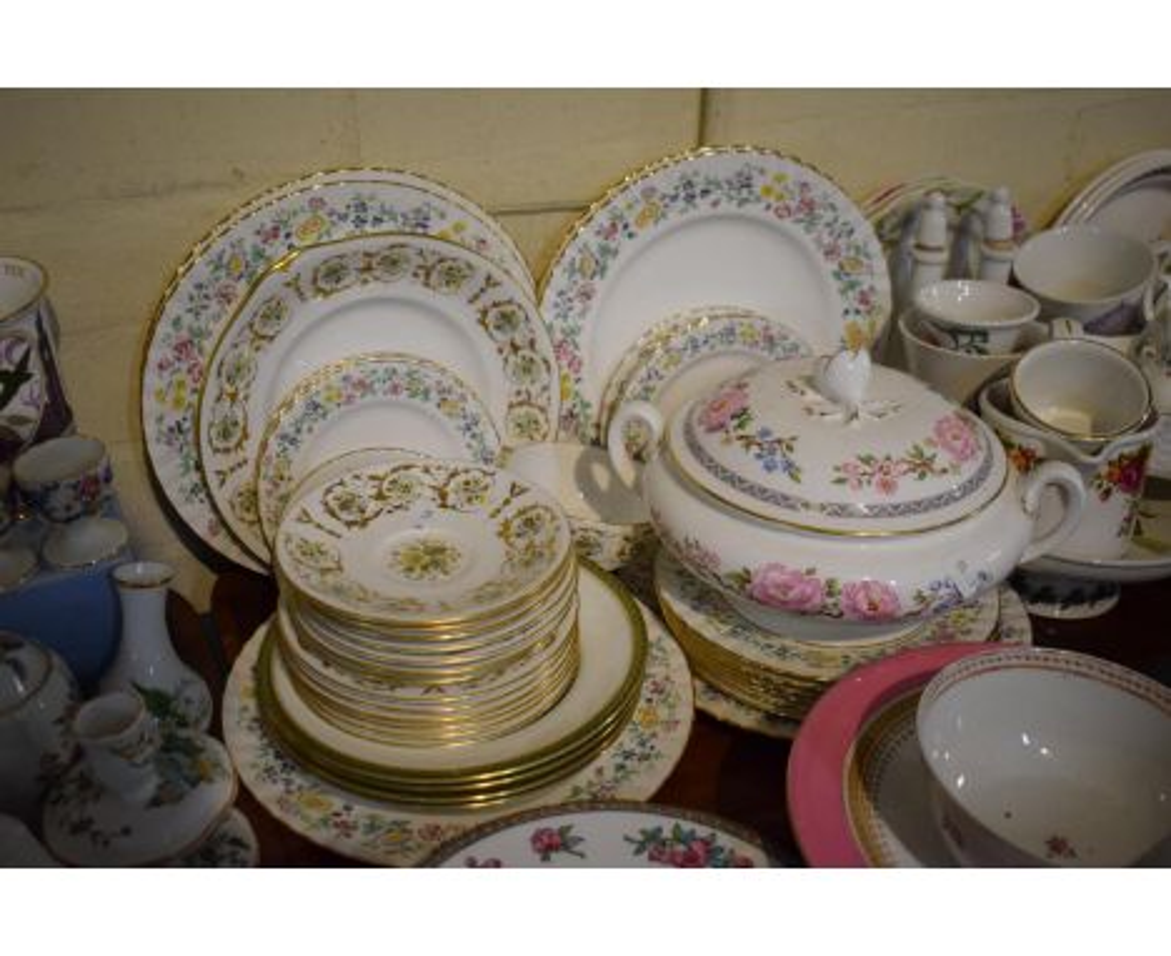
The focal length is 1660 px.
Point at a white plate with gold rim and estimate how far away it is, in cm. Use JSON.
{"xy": [434, 827], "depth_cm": 98.7}
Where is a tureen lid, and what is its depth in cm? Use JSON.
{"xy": [839, 449], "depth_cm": 102.2}
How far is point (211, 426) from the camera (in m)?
1.130
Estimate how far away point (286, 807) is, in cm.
99.6
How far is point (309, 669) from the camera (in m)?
1.009
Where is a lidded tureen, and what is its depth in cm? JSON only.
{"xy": [839, 496], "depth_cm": 100.3}
